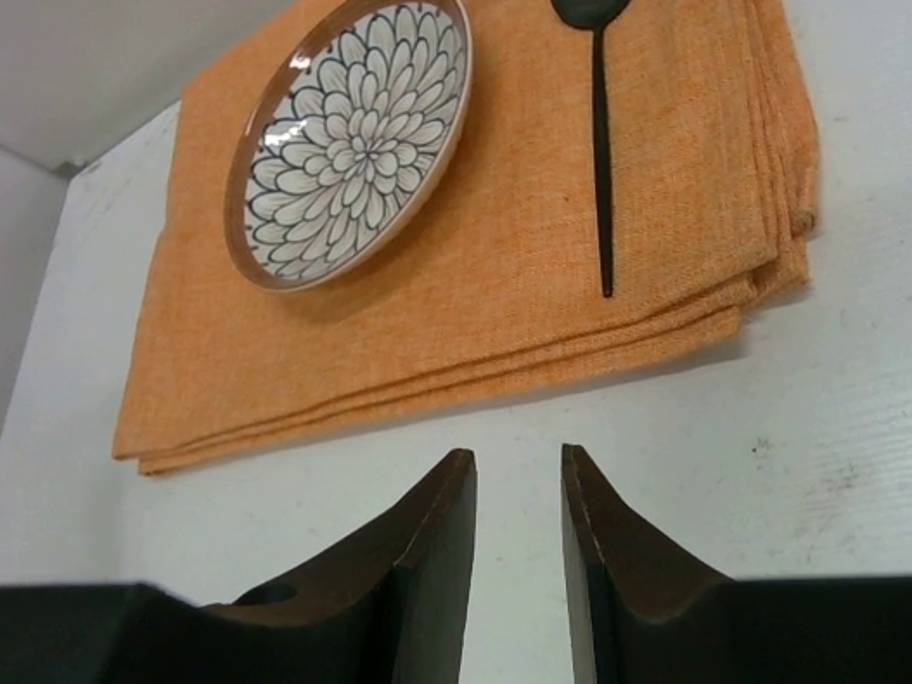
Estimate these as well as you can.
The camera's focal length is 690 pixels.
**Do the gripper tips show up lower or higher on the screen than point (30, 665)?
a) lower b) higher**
b

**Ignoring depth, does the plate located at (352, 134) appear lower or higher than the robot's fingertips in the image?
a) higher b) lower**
a

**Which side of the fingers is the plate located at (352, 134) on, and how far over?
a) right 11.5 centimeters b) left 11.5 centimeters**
b

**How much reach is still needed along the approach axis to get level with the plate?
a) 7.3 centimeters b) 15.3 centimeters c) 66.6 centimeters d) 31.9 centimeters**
d

